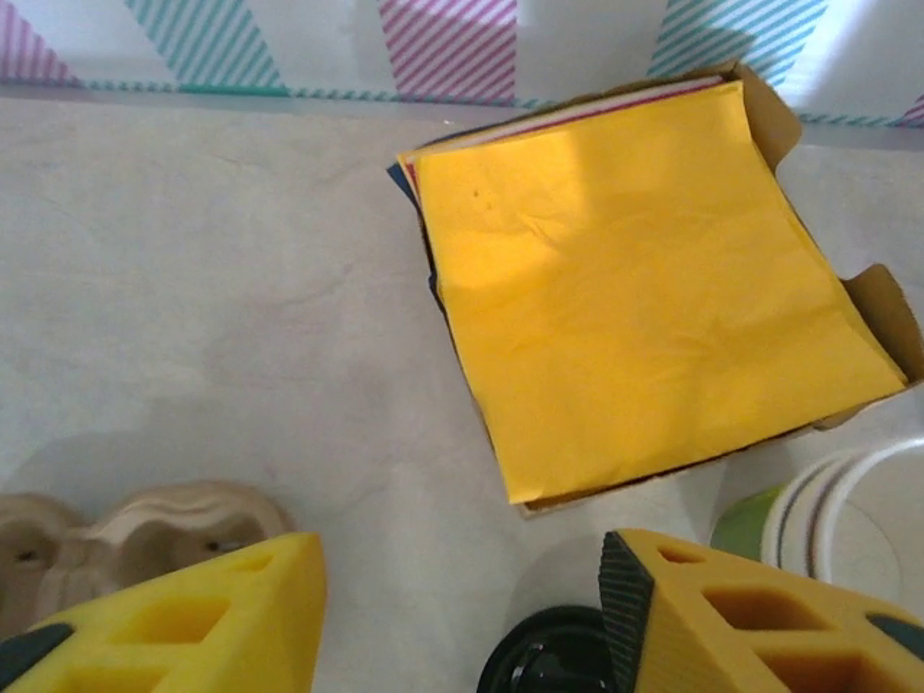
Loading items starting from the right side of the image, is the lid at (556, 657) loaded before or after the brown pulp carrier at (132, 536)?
Before
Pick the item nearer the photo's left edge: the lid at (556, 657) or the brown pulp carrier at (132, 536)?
The brown pulp carrier
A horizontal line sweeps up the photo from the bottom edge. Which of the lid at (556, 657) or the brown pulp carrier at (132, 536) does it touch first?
The lid
